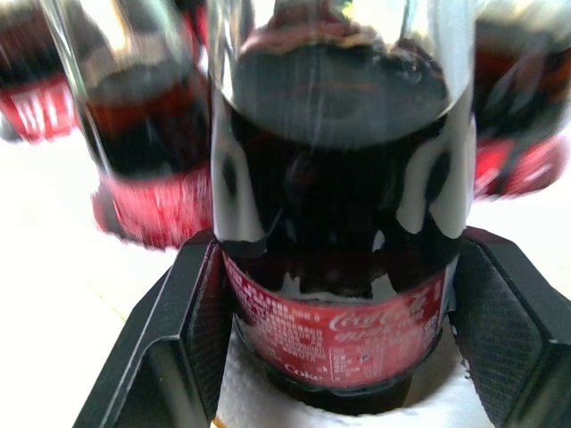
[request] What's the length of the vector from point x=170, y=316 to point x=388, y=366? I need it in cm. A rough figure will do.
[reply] Straight line: 4 centimeters.
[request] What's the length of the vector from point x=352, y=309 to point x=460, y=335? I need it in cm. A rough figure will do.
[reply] Straight line: 3 centimeters.
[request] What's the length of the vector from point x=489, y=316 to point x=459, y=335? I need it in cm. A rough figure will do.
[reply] Straight line: 1 centimeter.
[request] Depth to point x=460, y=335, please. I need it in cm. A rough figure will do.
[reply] Looks like 8 centimeters.
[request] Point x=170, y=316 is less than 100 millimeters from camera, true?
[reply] Yes
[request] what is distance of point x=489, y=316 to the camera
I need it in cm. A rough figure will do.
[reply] That's 7 centimeters.
